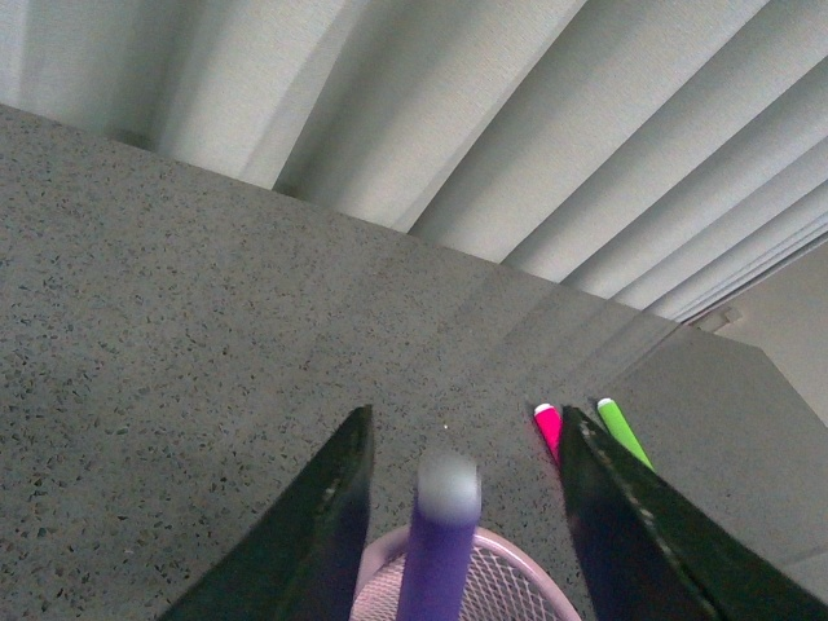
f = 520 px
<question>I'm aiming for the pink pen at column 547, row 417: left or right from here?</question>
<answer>Right.</answer>
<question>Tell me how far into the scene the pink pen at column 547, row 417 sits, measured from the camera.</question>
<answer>Around 0.384 metres.</answer>
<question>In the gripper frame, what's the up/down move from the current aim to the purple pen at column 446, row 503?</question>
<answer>Down: 0.002 metres.</answer>
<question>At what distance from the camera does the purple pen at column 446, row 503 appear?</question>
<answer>Around 0.088 metres.</answer>
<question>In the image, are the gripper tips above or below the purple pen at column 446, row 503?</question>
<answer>Above.</answer>
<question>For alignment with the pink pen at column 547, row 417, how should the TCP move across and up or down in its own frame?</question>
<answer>Right: 0.091 metres, down: 0.187 metres.</answer>
